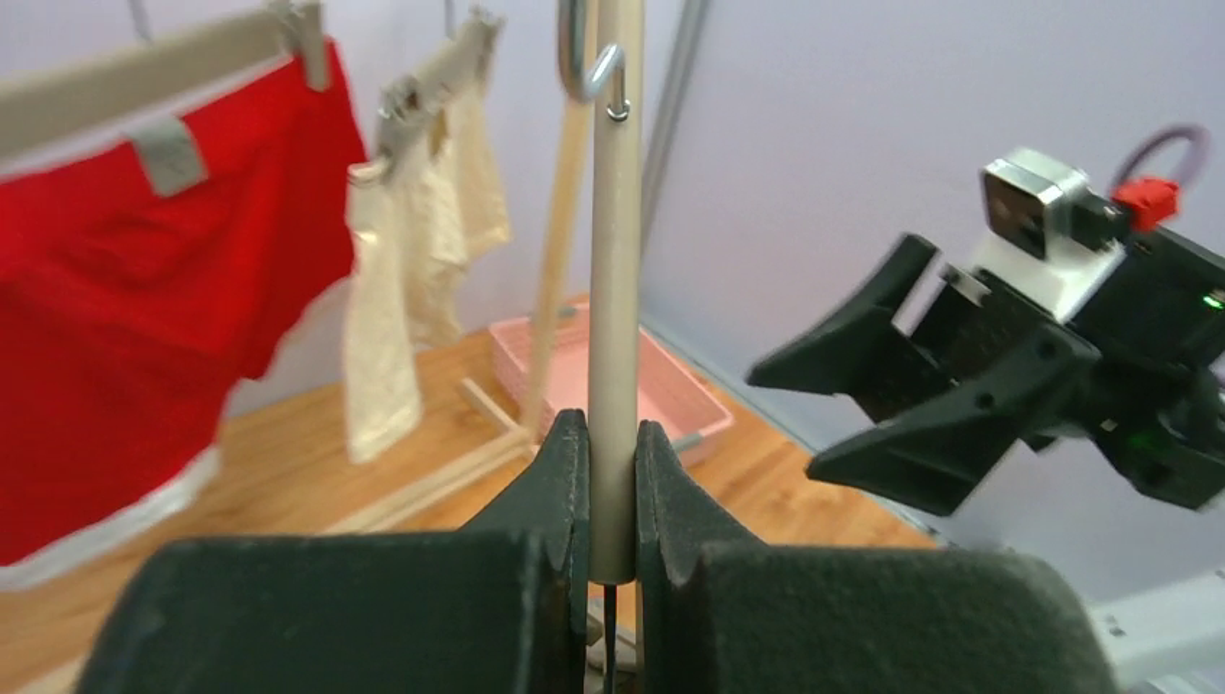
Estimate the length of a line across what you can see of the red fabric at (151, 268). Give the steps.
Physical size ≈ 17.8 cm
Edges: (103, 152), (216, 424)
Size in the image = √((216 − 103)² + (424 − 152)²) = 295 px
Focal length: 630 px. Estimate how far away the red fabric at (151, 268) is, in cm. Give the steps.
Depth = focal length × physical size ÷ size in the image = 630 × 17.8 ÷ 295 = 38.0 cm
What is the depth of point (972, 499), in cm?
85.6
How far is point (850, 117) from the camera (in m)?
0.812
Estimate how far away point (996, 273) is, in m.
0.311
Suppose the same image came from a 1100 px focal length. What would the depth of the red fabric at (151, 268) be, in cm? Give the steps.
Depth = focal length × physical size ÷ size in the image = 1100 × 17.8 ÷ 295 = 66.4 cm
